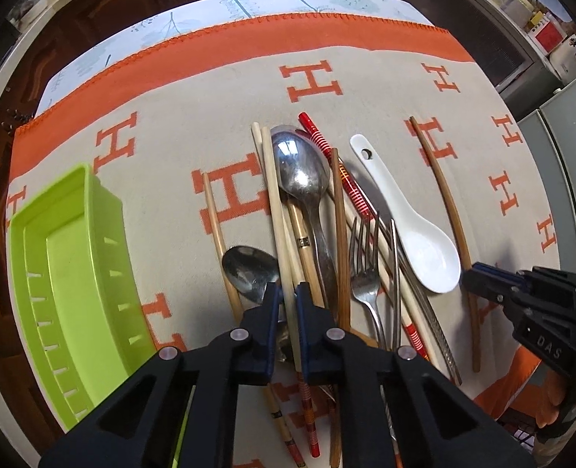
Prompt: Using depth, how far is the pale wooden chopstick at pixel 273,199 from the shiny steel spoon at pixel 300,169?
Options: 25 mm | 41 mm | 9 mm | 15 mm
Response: 25 mm

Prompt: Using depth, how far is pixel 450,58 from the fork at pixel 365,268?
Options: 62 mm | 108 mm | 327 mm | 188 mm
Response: 327 mm

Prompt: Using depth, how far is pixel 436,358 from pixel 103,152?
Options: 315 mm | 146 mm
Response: 315 mm

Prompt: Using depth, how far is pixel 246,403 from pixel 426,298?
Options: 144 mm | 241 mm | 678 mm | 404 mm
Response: 144 mm

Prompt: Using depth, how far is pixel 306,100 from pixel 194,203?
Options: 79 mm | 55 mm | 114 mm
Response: 114 mm

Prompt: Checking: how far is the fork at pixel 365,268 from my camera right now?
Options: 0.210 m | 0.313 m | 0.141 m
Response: 0.141 m

